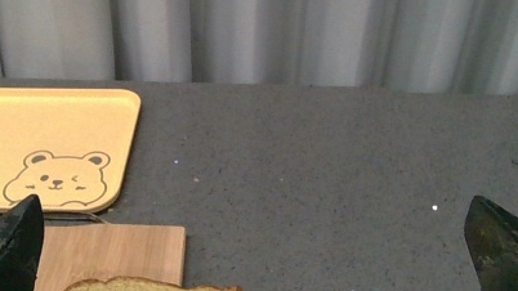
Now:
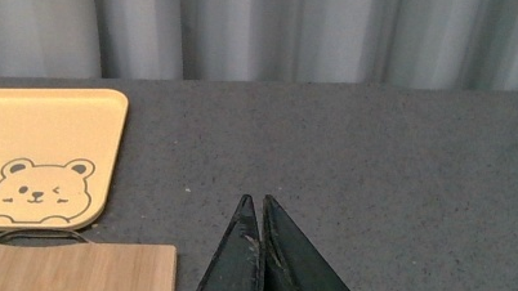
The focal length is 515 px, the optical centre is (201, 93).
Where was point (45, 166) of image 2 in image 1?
[64, 158]
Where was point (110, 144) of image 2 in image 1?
[123, 139]
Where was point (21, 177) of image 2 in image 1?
[42, 166]
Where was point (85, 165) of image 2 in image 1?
[101, 157]
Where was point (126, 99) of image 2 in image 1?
[139, 99]
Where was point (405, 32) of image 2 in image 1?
[401, 39]
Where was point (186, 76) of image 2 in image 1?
[194, 78]
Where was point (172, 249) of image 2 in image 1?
[181, 229]
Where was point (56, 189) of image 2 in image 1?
[74, 178]
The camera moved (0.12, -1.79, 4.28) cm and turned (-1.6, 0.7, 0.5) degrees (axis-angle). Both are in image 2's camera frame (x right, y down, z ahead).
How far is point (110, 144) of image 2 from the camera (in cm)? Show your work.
Same point in image 1: (123, 139)
Lens distortion: small
Without the rotation = (123, 139) rotated by (1.6, -0.7, -0.5) degrees = (117, 125)
Parallax in y = 125 - 144 = -19 px
Pixels from centre = 125 - 93 = 32 px
Depth = (focal length × move down - pixels from centre × move ahead) / parallax = (515 × (-1.79) - 32 × 4.28) / (-19) = (-921.85 - 136.96) / (-19) = -1058.81 / (-19) = 55.7 cm
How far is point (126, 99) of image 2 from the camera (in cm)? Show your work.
Same point in image 1: (139, 99)
Lens distortion: small
Without the rotation = (139, 99) rotated by (1.6, -0.7, -0.5) degrees = (133, 85)
Parallax in y = 85 - 99 = -14 px
Pixels from centre = 85 - 93 = -8 px
Depth = (focal length × move down - pixels from centre × move ahead) / parallax = (515 × (-1.79) - (-8) × 4.28) / (-14) = (-921.85 - (-34.24)) / (-14) = -887.61 / (-14) = 63.4 cm
